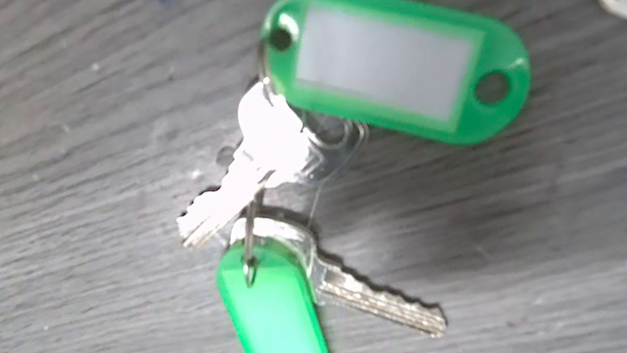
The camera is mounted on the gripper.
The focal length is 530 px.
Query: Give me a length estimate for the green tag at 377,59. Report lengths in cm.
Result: 4.8
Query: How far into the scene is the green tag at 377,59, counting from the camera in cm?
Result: 9.5
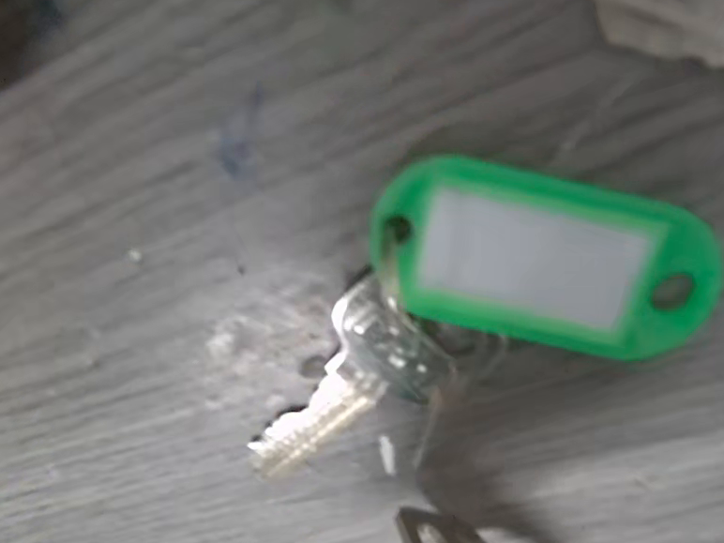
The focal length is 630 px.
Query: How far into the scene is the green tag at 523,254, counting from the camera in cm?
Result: 8.6
